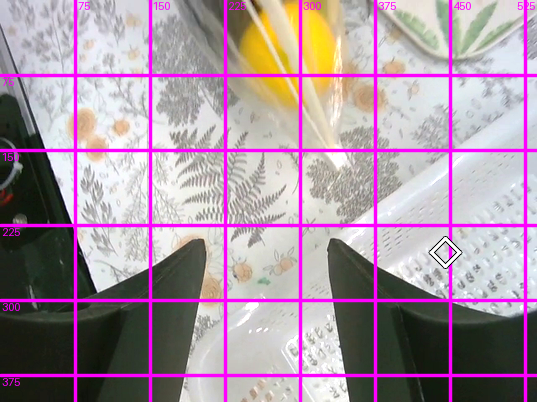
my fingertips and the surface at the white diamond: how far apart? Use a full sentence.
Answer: From the end effector fingertips to the surface at the white diamond it is 210 mm.
